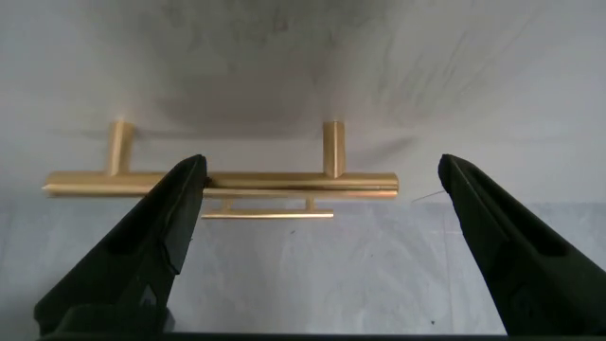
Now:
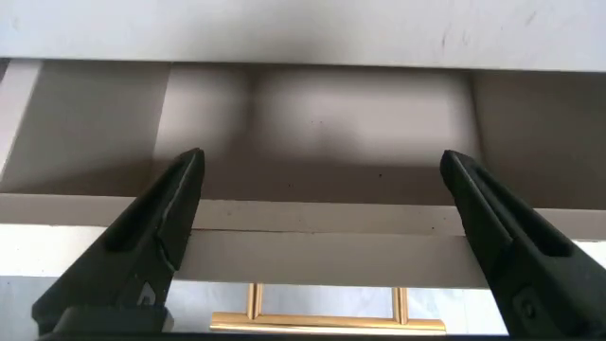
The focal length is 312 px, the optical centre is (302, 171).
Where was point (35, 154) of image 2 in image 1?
out of view
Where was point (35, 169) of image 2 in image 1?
out of view
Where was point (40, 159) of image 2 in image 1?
out of view
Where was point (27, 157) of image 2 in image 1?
out of view
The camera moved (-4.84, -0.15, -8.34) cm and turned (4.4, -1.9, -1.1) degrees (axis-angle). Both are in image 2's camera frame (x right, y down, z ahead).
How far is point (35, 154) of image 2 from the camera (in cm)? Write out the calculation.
Match in image 1: out of view, so can't triangulate
Depth ≈ 17.4 cm
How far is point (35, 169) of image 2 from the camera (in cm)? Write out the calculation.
Match in image 1: out of view, so can't triangulate
Depth ≈ 17.3 cm
